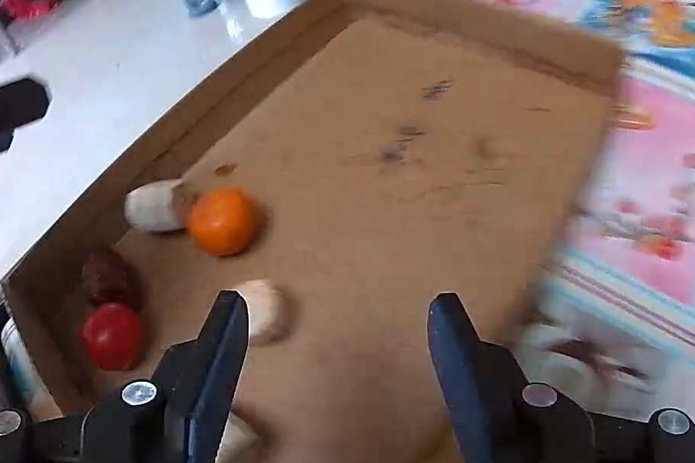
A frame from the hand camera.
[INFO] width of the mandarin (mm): 35
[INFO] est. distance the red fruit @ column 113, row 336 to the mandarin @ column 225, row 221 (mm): 75
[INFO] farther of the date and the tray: tray
